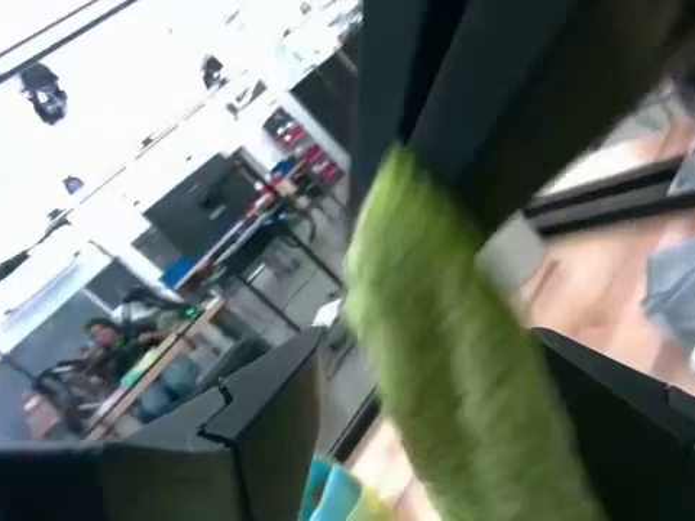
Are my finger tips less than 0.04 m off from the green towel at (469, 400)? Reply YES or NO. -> NO
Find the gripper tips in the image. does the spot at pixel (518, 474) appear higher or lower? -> lower
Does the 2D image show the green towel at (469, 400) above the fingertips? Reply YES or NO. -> NO
